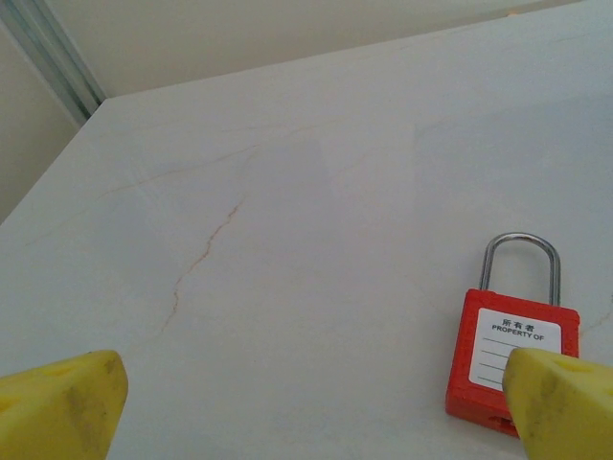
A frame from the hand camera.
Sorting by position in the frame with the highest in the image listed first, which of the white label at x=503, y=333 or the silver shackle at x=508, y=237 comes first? The silver shackle
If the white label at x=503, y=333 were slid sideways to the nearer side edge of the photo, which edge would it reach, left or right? Right
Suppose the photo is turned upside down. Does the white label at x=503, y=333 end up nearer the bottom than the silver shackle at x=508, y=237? No
